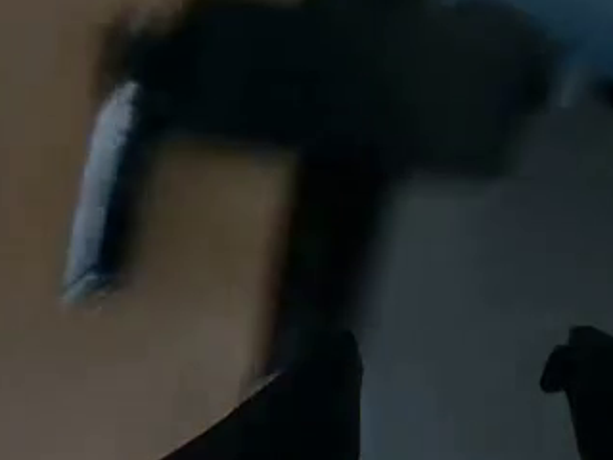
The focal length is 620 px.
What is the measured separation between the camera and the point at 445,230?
12.4 cm

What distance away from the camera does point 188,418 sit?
0.399 ft

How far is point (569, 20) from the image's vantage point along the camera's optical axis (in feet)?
0.367

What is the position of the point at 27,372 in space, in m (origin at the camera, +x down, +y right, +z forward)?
(0.024, -0.047, 0.112)

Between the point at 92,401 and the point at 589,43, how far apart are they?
114mm

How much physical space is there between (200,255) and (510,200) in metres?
0.064

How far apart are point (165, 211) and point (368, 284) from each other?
0.134 feet

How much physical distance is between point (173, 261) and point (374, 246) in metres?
0.037

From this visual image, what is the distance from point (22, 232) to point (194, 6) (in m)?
0.044

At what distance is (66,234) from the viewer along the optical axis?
10.5cm

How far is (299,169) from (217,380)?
0.142 ft

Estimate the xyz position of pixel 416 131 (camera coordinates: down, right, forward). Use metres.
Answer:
(-0.017, 0.019, 0.108)

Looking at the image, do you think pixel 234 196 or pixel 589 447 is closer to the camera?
pixel 589 447

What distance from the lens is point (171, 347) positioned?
0.380ft

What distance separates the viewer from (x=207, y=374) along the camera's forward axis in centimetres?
11.9

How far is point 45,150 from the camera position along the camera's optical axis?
0.101 metres

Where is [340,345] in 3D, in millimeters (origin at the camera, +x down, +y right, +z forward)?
(18, 6, 98)

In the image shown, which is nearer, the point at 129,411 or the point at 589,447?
the point at 589,447

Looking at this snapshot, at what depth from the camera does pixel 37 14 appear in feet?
0.310

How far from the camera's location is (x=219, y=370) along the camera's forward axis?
0.120 m
